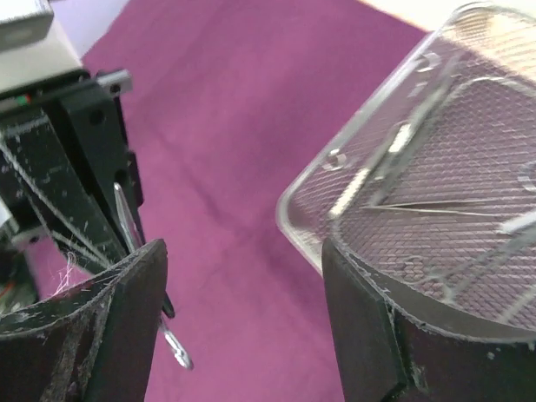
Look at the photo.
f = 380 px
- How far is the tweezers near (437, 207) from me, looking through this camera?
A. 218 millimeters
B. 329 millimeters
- B.
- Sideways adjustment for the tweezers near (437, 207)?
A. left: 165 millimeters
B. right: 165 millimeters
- B.
